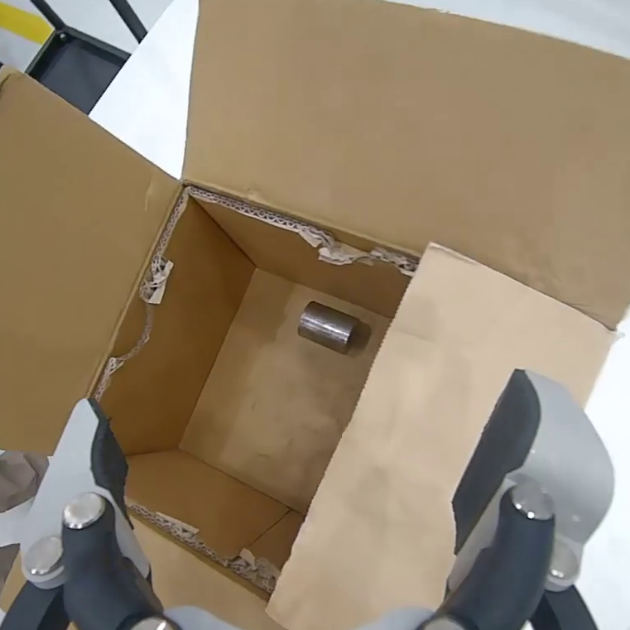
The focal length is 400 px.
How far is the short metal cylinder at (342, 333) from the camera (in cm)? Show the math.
Real size: about 7.3 cm
Edges: (300, 315), (366, 343)
Size in pixels = sqrt((366 - 300)^2 + (343 - 315)^2) = 72 px
Depth = focal length * real size / size in pixels = 400 * 7.3 / 72 = 40.6 cm
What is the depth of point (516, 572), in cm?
6.5
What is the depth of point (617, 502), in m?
0.35
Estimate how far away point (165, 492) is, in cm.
33.1
